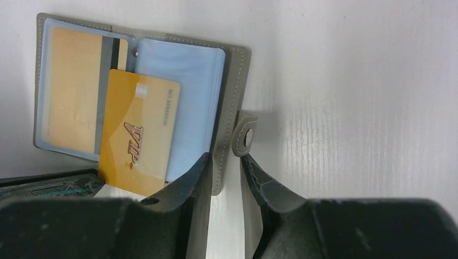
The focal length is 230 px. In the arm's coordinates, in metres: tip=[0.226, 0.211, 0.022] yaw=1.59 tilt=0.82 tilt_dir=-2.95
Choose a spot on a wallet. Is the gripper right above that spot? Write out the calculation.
Wallet: at (207, 65)
Going straight down, the gripper lands at: (228, 153)
Gap right in the picture ≈ -0.012 m
Gap up in the picture ≈ 0.058 m
Picture right, in the arm's axes = (cos(yaw), sin(yaw)) = (cos(1.59), sin(1.59)) = (-0.019, 1.000)
Picture up, in the arm's axes = (-sin(yaw), cos(yaw)) = (-1.000, -0.019)
Move = gap right · picture right + gap up · picture up = -0.012 · (-0.019, 1.000) + 0.058 · (-1.000, -0.019) = (-0.058, -0.013) m
New position = tip + move = (0.226, 0.211) + (-0.058, -0.013) = (0.168, 0.198) m
Length of the move = √((-0.058)² + (-0.013)²) = 0.059 m
Lined up (within 0.02 m)? 0.059 ≥ 0.02, so no
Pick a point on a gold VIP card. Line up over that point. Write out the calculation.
Gold VIP card: at (142, 95)
Going straight down, the gripper lands at: (228, 153)
Gap right in the picture ≈ -0.058 m
Gap up in the picture ≈ 0.039 m
Picture right, in the arm's axes = (cos(yaw), sin(yaw)) = (cos(1.59), sin(1.59)) = (-0.019, 1.000)
Picture up, in the arm's axes = (-sin(yaw), cos(yaw)) = (-1.000, -0.019)
Move = gap right · picture right + gap up · picture up = -0.058 · (-0.019, 1.000) + 0.039 · (-1.000, -0.019) = (-0.038, -0.059) m
New position = tip + move = (0.226, 0.211) + (-0.038, -0.059) = (0.188, 0.152) m
Length of the move = √((-0.038)² + (-0.059)²) = 0.070 m
Lined up already (within 0.02 m)? 0.070 ≥ 0.02, so no
